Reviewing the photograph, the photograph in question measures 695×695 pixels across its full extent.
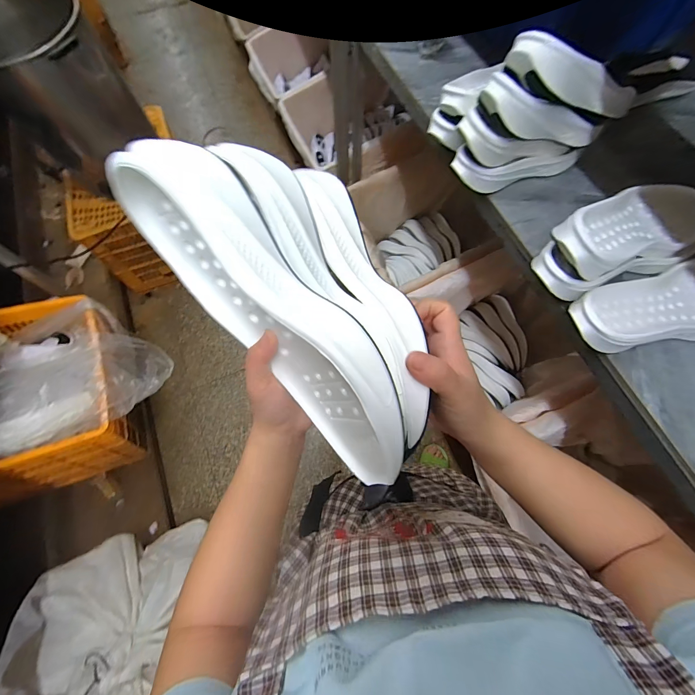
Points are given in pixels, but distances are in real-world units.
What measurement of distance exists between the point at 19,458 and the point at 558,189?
4.528 feet

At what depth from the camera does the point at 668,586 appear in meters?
0.247

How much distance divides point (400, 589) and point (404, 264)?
4.187 feet

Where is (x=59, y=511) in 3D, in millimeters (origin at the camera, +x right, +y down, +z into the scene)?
(-1001, 570, 1128)

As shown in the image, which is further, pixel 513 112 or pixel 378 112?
pixel 378 112

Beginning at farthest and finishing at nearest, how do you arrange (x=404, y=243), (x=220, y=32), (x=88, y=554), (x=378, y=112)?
(x=220, y=32)
(x=378, y=112)
(x=404, y=243)
(x=88, y=554)

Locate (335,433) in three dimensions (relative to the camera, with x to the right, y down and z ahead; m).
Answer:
(-0.010, 0.074, 0.281)

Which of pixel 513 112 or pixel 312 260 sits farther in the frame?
pixel 513 112

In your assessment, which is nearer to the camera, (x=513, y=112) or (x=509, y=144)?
(x=513, y=112)

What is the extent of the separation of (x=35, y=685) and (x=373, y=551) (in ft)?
3.963

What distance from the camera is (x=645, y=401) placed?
1.464 ft

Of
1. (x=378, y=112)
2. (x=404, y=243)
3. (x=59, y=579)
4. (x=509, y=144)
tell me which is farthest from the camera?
(x=378, y=112)

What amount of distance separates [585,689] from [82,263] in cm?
214.1

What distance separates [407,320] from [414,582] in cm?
17.9

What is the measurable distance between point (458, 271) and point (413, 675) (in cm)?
97.0

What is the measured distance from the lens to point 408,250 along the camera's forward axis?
1381 mm

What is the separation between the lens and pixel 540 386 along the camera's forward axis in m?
1.064

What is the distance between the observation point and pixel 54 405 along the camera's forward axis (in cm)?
89.3

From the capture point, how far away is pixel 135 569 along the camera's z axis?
97.6 cm

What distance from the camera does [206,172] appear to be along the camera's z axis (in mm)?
218

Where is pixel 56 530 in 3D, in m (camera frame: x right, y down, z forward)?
(-0.983, 0.619, 1.099)

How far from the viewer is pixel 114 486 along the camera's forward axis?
51.69 inches

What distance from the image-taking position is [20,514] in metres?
1.030
